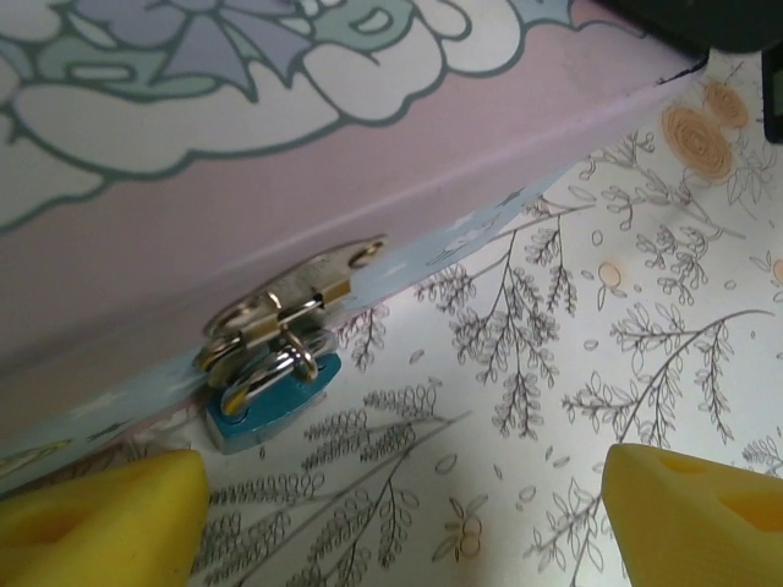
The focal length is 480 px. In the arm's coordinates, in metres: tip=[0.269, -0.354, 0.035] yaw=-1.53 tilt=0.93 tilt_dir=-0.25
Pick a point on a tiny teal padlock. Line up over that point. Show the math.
Tiny teal padlock: at (275, 404)
Going straight down, the gripper lands at: (376, 474)
Gap right in the picture ≈ -0.026 m
Gap up in the picture ≈ 0.012 m
Picture right, in the arm's axes = (cos(yaw), sin(yaw)) = (cos(-1.53), sin(-1.53)) = (0.041, -0.999)
Picture up, in the arm's axes = (-sin(yaw), cos(yaw)) = (0.999, 0.041)
Move = gap right × picture right + gap up × picture up = -0.026 × (0.041, -0.999) + 0.012 × (0.999, 0.041) = (0.011, 0.026) m
Target = tip + move = (0.269, -0.354) + (0.011, 0.026) = (0.280, -0.328) m
Distance to move = √(0.011² + 0.026²) = 0.028 m
Lined up already (within 0.02 m)? 0.028 ≥ 0.02, so no
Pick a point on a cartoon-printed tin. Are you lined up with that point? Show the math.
Cartoon-printed tin: at (244, 184)
Going straight down, the gripper lands at: (376, 474)
Gap right in the picture ≈ -0.036 m
Gap up in the picture ≈ 0.021 m
Picture right, in the arm's axes = (cos(yaw), sin(yaw)) = (cos(-1.53), sin(-1.53)) = (0.041, -0.999)
Picture up, in the arm's axes = (-sin(yaw), cos(yaw)) = (0.999, 0.041)
Move = gap right × picture right + gap up × picture up = -0.036 × (0.041, -0.999) + 0.021 × (0.999, 0.041) = (0.020, 0.037) m
Target = tip + move = (0.269, -0.354) + (0.020, 0.037) = (0.289, -0.317) m
Distance to move = √(0.020² + 0.037²) = 0.042 m
Lined up (within 0.02 m)? 0.042 ≥ 0.02, so no
